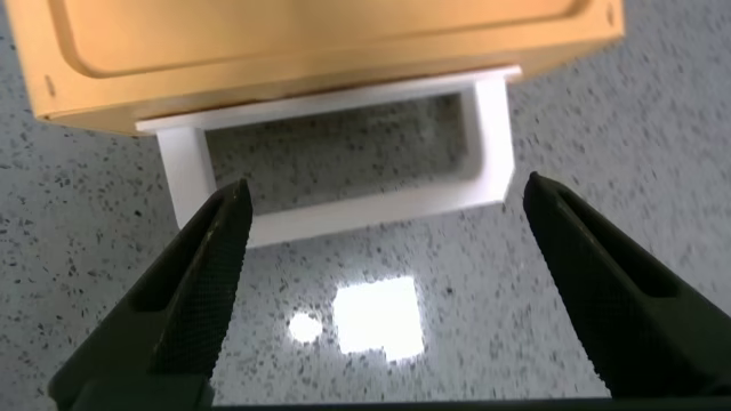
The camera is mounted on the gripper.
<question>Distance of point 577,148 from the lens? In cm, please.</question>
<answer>21.1 centimeters</answer>
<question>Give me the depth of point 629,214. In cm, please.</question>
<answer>21.9 centimeters</answer>
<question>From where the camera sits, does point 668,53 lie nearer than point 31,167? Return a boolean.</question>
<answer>False</answer>
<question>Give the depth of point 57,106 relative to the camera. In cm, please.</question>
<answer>10.6 centimeters</answer>
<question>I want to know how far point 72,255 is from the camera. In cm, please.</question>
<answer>18.3 centimeters</answer>
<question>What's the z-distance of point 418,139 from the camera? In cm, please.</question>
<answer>19.9 centimeters</answer>
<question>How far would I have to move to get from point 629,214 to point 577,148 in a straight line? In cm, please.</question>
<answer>5.3 centimeters</answer>
